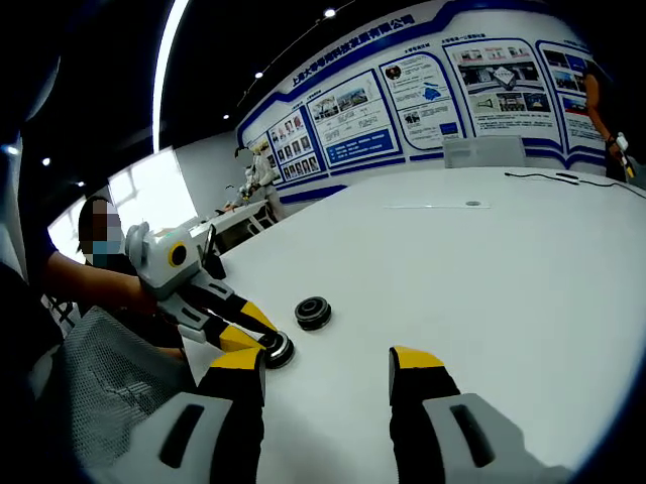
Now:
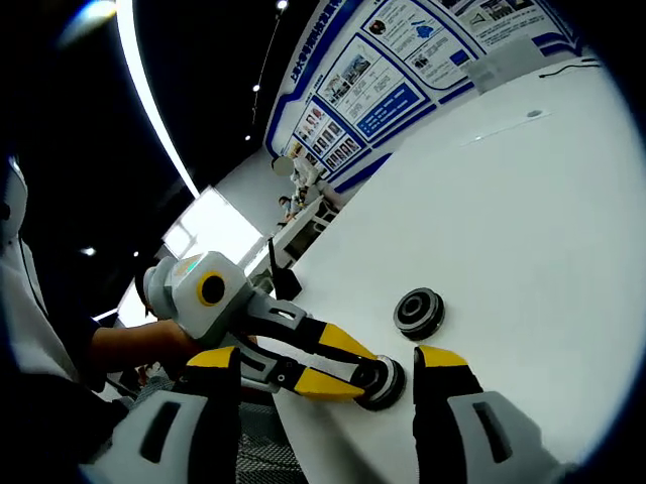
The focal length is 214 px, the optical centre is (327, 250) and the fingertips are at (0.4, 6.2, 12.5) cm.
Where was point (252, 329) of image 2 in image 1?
[194, 293]
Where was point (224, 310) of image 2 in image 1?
[180, 272]
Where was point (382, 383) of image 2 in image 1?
[278, 347]
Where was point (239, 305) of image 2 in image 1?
[189, 274]
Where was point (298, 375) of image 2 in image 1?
[223, 328]
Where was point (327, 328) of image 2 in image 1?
[247, 304]
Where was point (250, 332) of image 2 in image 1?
[192, 295]
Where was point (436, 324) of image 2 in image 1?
[322, 322]
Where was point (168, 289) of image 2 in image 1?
[144, 245]
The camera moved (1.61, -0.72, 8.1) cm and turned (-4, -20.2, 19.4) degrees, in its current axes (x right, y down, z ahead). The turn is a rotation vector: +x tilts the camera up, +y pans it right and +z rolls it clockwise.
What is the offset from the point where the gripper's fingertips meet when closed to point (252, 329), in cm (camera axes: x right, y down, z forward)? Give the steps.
Match in image 1: (194, 293)
Lens distortion: too large to triangulate
Estimated depth ≈ 18.0 cm
Right of the camera ≈ -6.9 cm
Down from the camera ≈ 7.3 cm
Offset = (right, down, depth) - fingertips = (-6.9, 7.3, 18.0) - (0.4, 6.2, 12.5) = (-7.3, 1.1, 5.5) cm
Between the fingers? no
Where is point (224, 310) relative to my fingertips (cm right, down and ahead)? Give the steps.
Match in image 1: (180, 272)
Lens distortion: too large to triangulate
Estimated depth ≈ 15.7 cm
Right of the camera ≈ -8.5 cm
Down from the camera ≈ 4.9 cm
Offset = (right, down, depth) - fingertips = (-8.5, 4.9, 15.7) - (0.4, 6.2, 12.5) = (-8.9, -1.3, 3.2) cm
Between the fingers? no
